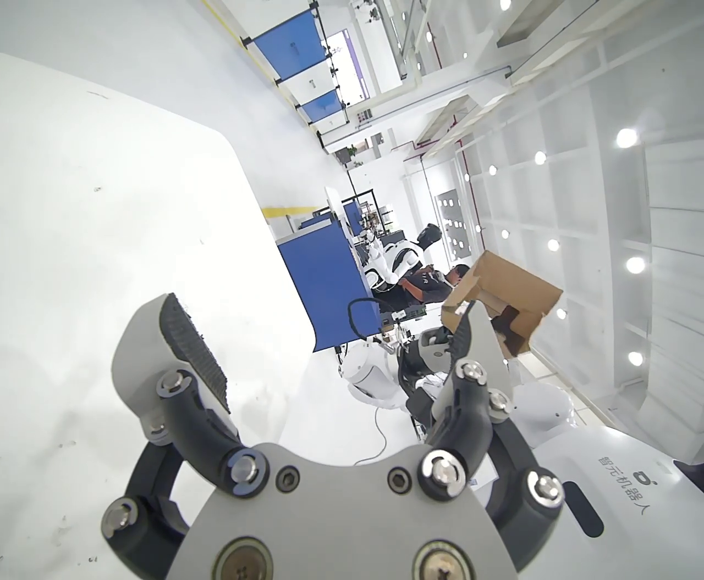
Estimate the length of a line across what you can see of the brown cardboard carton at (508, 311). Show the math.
True span ≈ 8.2 cm
Endpoints: (458, 284), (536, 326)
Span in pixels = sqrt((536 - 458)^2 + (326 - 284)^2) = 89 px
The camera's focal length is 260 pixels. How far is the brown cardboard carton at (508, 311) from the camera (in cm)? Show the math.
Distance = focal length * true span / span in pixels = 260 * 8.2 / 89 = 24.0 cm
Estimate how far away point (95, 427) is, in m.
0.214
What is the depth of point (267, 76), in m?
3.949
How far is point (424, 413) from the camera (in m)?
0.303
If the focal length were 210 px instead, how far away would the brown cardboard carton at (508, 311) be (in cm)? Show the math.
Distance = focal length * true span / span in pixels = 210 * 8.2 / 89 = 19.3 cm
